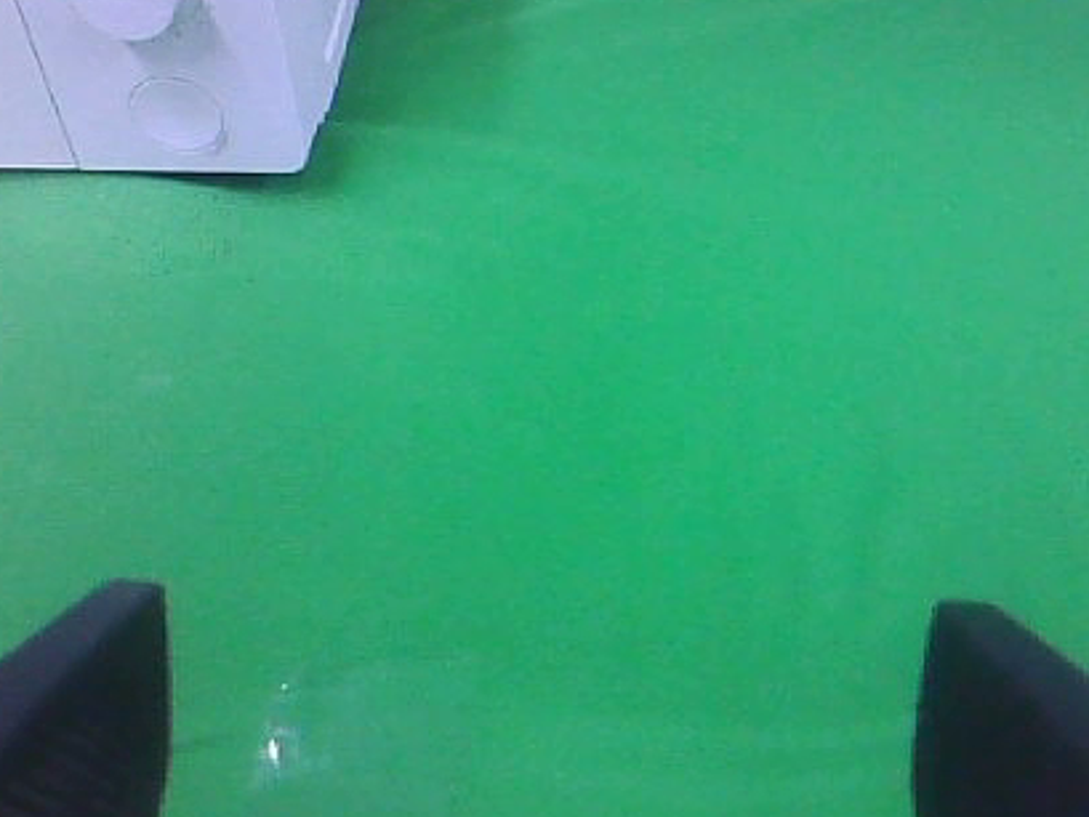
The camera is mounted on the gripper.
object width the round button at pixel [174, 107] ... 3.3 centimeters.
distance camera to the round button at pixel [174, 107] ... 50.4 centimeters.
